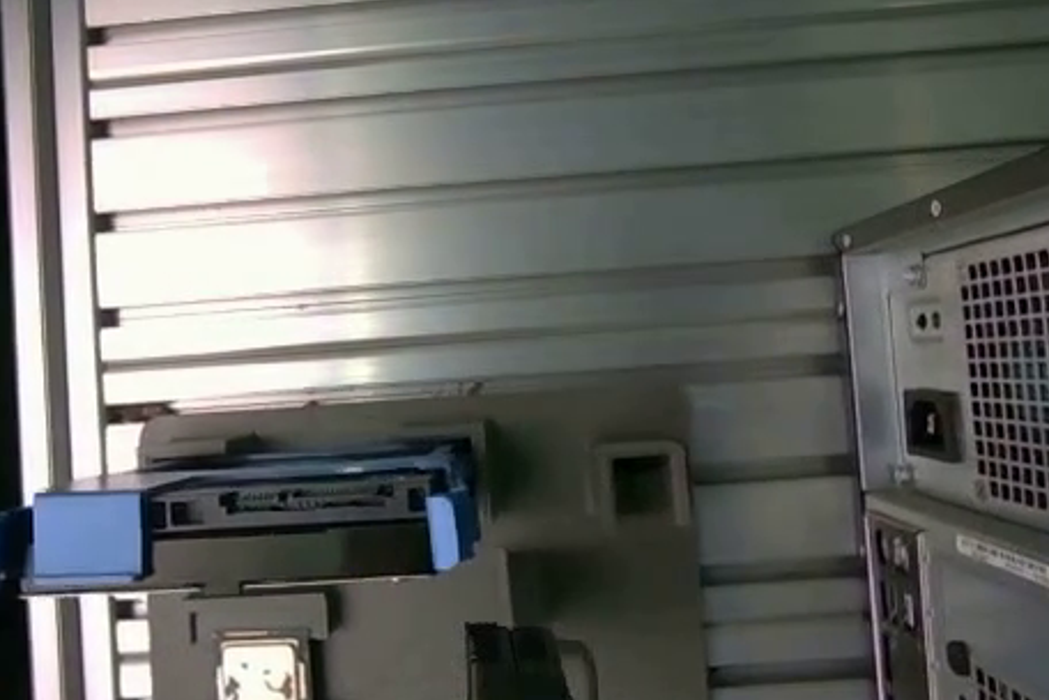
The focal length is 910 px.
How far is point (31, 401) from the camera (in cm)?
37.4
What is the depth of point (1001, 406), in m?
0.28
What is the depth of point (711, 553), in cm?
35.7
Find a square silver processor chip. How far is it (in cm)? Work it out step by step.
Pixel: (263, 675)
Opposite edges: (217, 683), (304, 683)
Size in pixels = 304 - 217 = 87 px
Actual size ~ 3.3 cm
Depth = focal length * actual size / size in pixels = 910 * 3.3 / 87 = 34.5 cm
